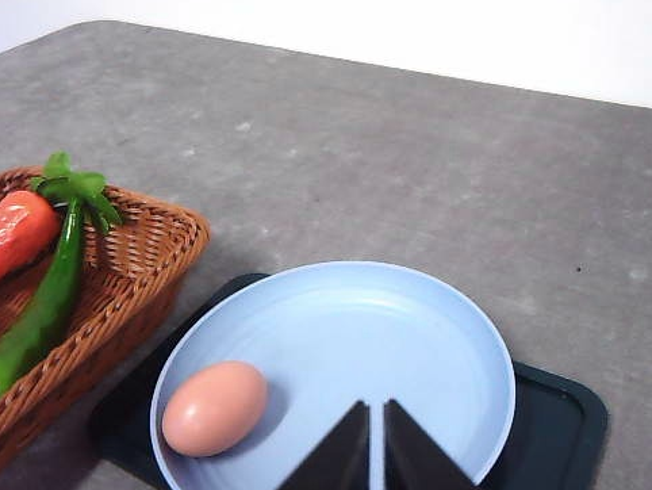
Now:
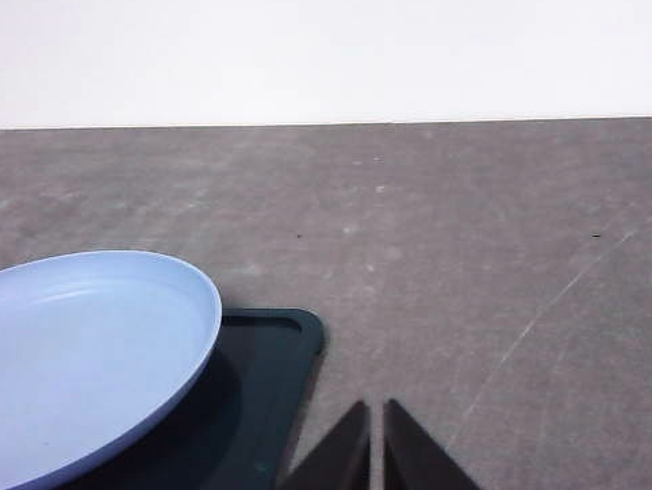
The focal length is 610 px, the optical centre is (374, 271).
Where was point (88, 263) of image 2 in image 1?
[382, 275]
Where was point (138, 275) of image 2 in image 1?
[427, 301]
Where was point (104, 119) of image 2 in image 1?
[382, 57]
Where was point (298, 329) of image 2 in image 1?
[580, 412]
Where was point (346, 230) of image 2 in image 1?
[634, 275]
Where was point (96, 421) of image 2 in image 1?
hidden
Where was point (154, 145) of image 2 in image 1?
[429, 101]
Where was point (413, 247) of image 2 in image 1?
out of view
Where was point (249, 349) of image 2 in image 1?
[527, 420]
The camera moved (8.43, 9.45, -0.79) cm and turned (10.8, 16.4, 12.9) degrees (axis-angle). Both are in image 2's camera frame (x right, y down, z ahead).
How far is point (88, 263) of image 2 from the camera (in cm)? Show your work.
Same point in image 1: (382, 275)
Lens distortion: small
With the camera's turn undone = (382, 275) rotated by (-10.8, -16.4, -12.9) degrees = (217, 412)
Parallax in y = 412 - 263 = 149 px
Pixels from centre = 412 - 271 = 141 px
Depth = (focal length * move down - pixels from centre * move ahead) / parallax = (610 * 9.45 - 141 * (-0.79)) / 149 = (5764.5 - (-111.39)) / 149 = 5875.89 / 149 = 39.4 cm
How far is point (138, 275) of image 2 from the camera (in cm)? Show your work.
Same point in image 1: (427, 301)
Lens distortion: small
With the camera's turn undone = (427, 301) rotated by (-10.8, -16.4, -12.9) degrees = (270, 427)
Parallax in y = 427 - 275 = 152 px
Pixels from centre = 427 - 271 = 156 px
Depth = (focal length * move down - pixels from centre * move ahead) / parallax = (610 * 9.45 - 156 * (-0.79)) / 152 = (5764.5 - (-123.24)) / 152 = 5887.74 / 152 = 38.7 cm
